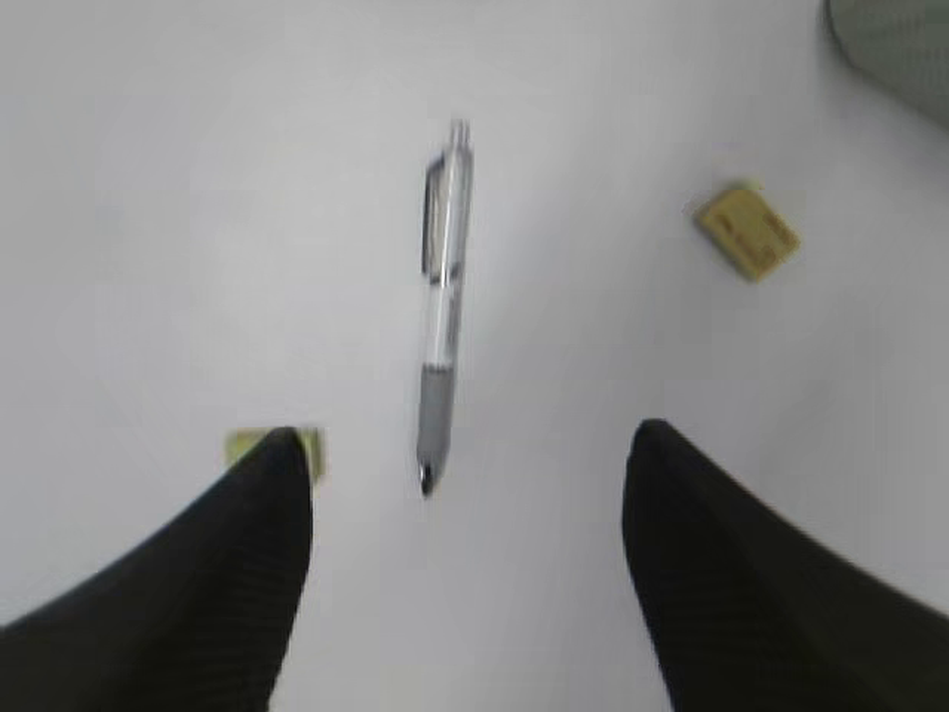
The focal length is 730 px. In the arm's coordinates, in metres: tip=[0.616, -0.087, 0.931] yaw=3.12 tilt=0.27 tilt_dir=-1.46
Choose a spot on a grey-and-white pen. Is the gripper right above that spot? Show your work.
Grey-and-white pen: at (450, 174)
Going straight down, the gripper lands at: (477, 331)
Offset right in the picture ≈ -0.009 m
Offset up in the picture ≈ 0.058 m
Picture right, in the arm's axes = (cos(yaw), sin(yaw)) = (cos(3.12), sin(3.12)) = (-1.000, 0.022)
Picture up, in the arm's axes = (-sin(yaw), cos(yaw)) = (-0.022, -1.000)
Move = offset right × picture right + offset up × picture up = -0.009 × (-1.000, 0.022) + 0.058 × (-0.022, -1.000) = (0.008, -0.058) m
New position = tip + move = (0.616, -0.087) + (0.008, -0.058) = (0.624, -0.145) m
Length of the move = √(0.008² + (-0.058)²) = 0.059 m
Lined up (within 0.02 m)? 0.059 ≥ 0.02, so no
